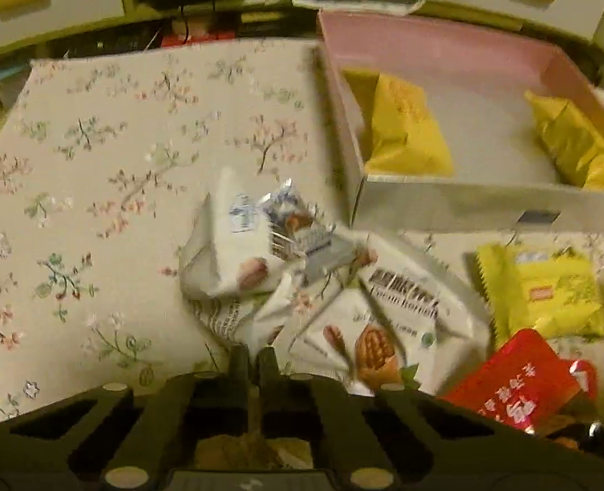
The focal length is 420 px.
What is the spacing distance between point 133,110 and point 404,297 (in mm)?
240

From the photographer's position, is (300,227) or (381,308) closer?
(381,308)

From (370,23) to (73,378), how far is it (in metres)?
0.34

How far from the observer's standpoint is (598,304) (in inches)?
7.81

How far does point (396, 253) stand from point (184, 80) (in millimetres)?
226

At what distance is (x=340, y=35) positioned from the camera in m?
0.33

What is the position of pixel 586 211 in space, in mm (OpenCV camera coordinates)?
(197, -25, 235)

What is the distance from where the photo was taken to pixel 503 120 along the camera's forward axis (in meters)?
0.32

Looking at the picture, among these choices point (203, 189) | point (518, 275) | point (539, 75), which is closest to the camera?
point (518, 275)

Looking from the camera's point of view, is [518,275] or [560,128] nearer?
[518,275]

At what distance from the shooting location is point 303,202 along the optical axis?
0.24 meters

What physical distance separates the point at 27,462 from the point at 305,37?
32.35 inches

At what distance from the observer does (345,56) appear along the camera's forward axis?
34.2 centimetres

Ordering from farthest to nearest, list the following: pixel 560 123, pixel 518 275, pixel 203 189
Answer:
pixel 560 123 > pixel 203 189 > pixel 518 275

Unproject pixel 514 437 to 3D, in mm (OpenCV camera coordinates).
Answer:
(44, 37, 69)

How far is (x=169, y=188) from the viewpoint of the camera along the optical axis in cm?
24.5

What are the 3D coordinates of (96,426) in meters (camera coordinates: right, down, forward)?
(-0.040, 0.036, 0.069)

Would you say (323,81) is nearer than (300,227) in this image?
No

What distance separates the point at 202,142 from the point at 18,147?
0.496 ft

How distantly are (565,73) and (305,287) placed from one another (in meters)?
0.34

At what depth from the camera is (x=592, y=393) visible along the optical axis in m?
0.18

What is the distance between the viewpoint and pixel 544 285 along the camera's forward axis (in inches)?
7.86

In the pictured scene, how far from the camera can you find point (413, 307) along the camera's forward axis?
0.17 m
